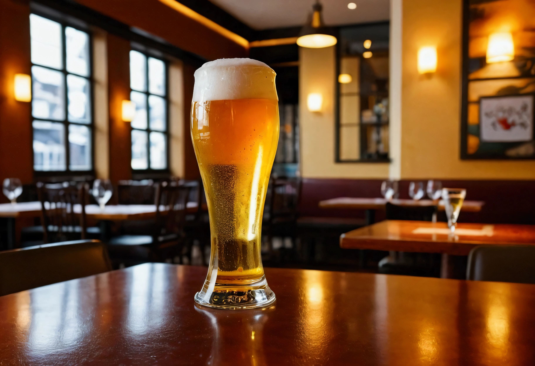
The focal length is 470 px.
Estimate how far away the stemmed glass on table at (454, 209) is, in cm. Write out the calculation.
Edge pixels: (456, 188), (452, 232)
Physical size ≈ 18.7 cm
Size in the image = sqrt((456 - 452)^2 + (232 - 188)^2) = 44 px
Distance = focal length * physical size / size in the image = 470 * 18.7 / 44 = 199.8 cm
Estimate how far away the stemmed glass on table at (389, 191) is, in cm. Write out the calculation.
Edge pixels: (387, 180), (387, 200)
Physical size ≈ 18.2 cm
Size in the image = 200 - 180 = 20 px
Distance = focal length * physical size / size in the image = 470 * 18.2 / 20 = 427.7 cm
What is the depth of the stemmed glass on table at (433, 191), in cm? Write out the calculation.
Edge pixels: (433, 180), (433, 200)
Physical size ≈ 16.0 cm
Size in the image = 200 - 180 = 20 px
Distance = focal length * physical size / size in the image = 470 * 16.0 / 20 = 376.0 cm
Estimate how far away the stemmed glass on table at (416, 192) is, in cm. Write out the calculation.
Edge pixels: (416, 181), (416, 200)
Physical size ≈ 15.0 cm
Size in the image = 200 - 181 = 19 px
Distance = focal length * physical size / size in the image = 470 * 15.0 / 19 = 371.1 cm
